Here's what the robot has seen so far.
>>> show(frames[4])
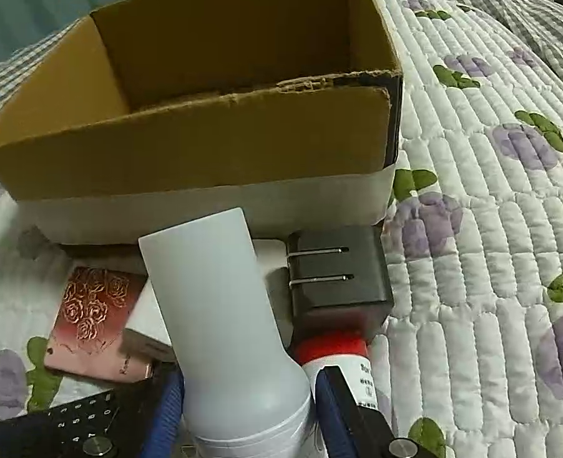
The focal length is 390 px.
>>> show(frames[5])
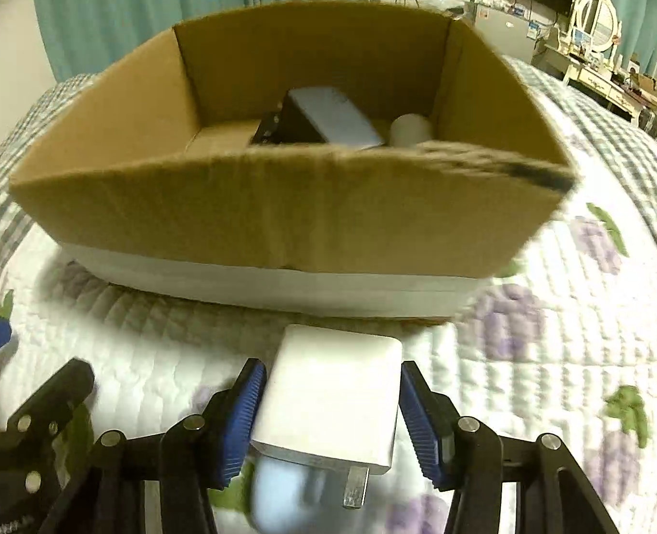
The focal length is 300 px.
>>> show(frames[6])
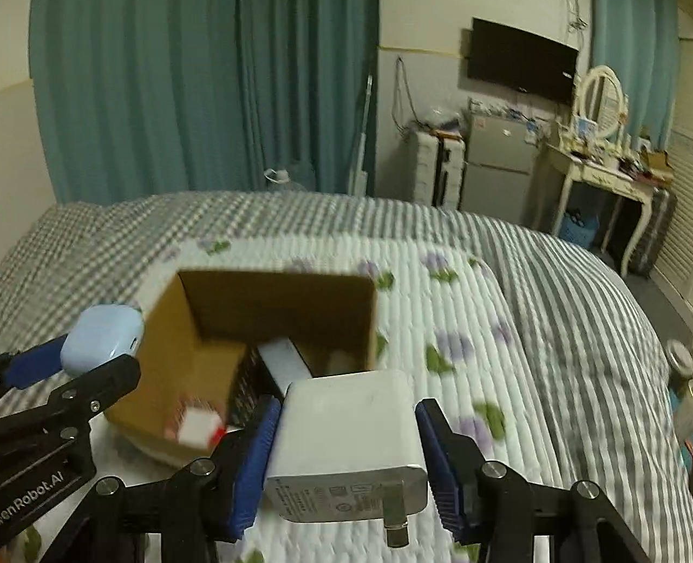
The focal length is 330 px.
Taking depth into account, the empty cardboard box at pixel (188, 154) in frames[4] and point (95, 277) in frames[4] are twelve centimetres apart.
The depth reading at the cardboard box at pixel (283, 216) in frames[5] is seven centimetres.
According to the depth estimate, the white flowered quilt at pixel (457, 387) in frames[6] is thirty-three centimetres from the camera.
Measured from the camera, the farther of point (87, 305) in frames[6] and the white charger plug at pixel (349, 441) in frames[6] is point (87, 305) in frames[6].
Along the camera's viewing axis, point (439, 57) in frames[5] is seventeen centimetres out.
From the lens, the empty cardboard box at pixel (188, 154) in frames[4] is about sixteen centimetres away.
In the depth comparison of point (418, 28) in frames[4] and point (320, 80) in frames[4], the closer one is point (320, 80) in frames[4].
